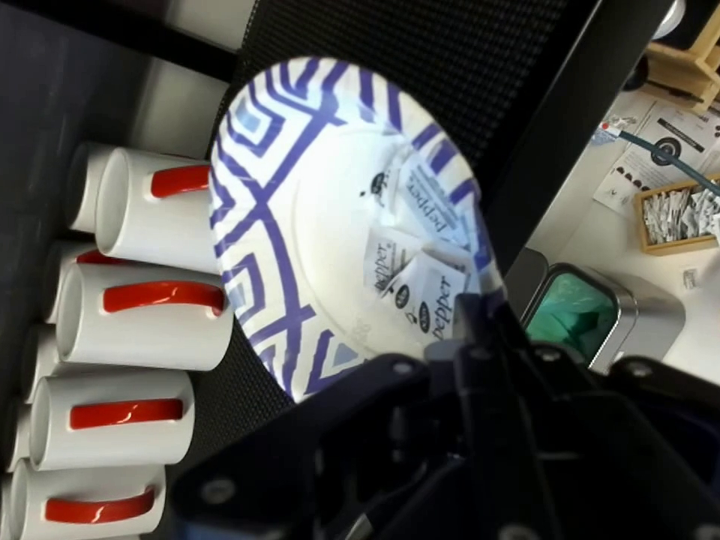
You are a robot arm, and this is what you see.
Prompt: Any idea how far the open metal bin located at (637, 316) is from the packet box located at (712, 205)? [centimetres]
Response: 20 cm

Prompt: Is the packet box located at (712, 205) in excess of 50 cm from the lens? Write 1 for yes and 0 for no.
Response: 1

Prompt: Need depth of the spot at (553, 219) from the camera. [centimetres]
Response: 92 cm

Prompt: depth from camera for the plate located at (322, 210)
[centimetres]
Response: 21 cm

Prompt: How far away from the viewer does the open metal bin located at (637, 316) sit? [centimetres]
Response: 68 cm

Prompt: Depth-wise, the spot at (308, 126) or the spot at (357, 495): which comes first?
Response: the spot at (357, 495)

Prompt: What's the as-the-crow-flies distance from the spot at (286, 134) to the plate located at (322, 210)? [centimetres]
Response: 3 cm

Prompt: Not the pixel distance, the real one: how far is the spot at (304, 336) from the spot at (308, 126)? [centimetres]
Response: 8 cm

